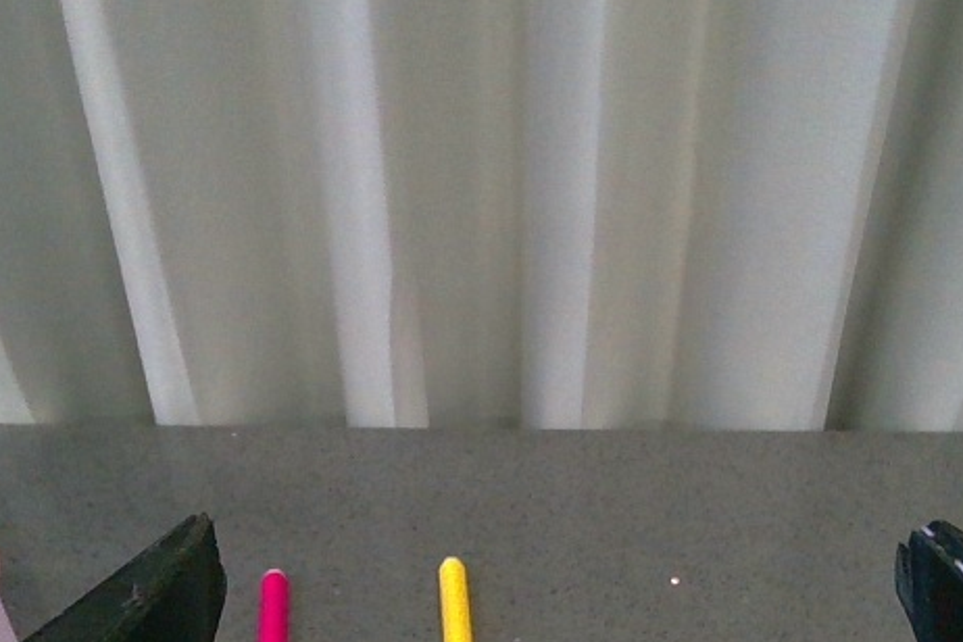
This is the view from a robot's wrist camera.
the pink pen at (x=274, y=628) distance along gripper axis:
24.4 cm
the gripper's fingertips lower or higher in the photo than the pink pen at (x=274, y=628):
higher
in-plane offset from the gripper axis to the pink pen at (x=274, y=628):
left 12.2 cm; down 28.7 cm
